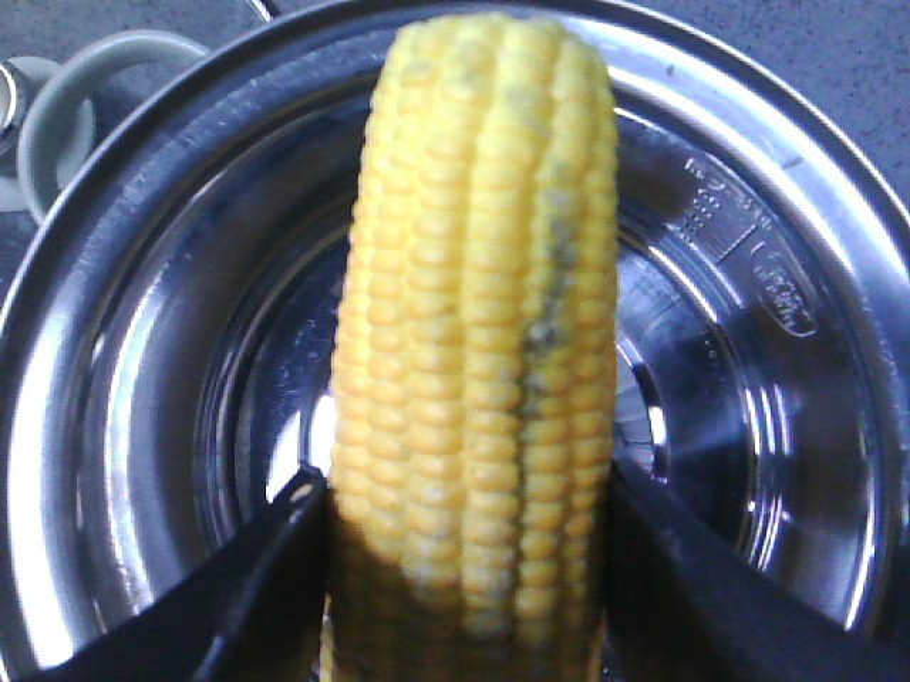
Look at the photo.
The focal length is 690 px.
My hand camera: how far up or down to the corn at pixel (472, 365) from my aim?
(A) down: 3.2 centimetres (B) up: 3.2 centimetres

B

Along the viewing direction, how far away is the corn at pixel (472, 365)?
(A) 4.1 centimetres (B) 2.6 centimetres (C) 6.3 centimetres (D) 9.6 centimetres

D

